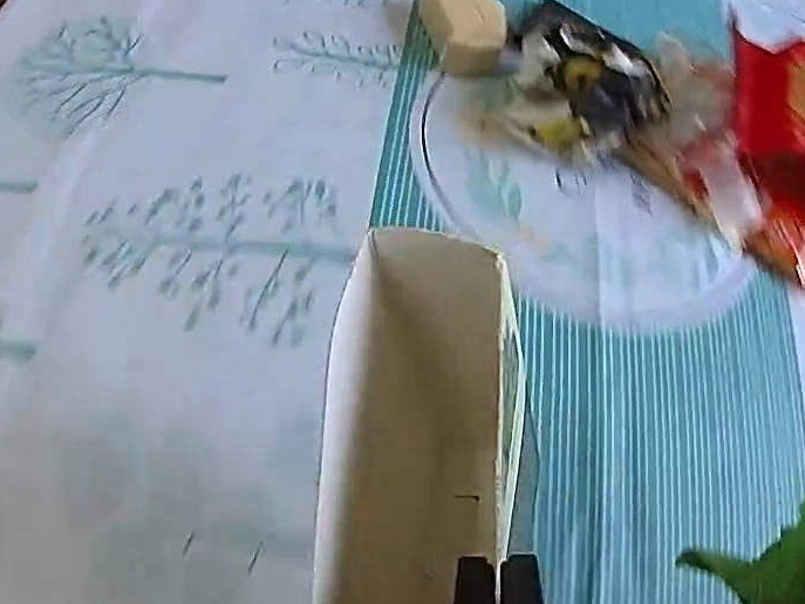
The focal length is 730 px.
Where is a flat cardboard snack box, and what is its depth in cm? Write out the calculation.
Location: (414, 449)
Edges: (320, 472), (515, 486)
Span in the image = √((515 - 320)² + (486 - 472)²) = 196 px
Actual span ≈ 3.8 cm
Depth = focal length × actual span / span in the image = 730 × 3.8 / 196 = 14.2 cm
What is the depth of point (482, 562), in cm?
12.2
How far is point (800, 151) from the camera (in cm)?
32.6
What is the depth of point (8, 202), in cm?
26.9
